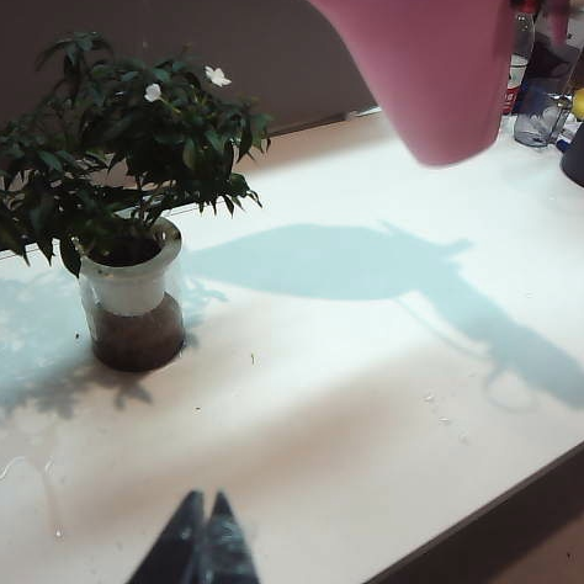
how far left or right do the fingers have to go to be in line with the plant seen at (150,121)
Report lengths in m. left: 0.074m
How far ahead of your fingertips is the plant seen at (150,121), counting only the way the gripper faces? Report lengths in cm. 34.8cm
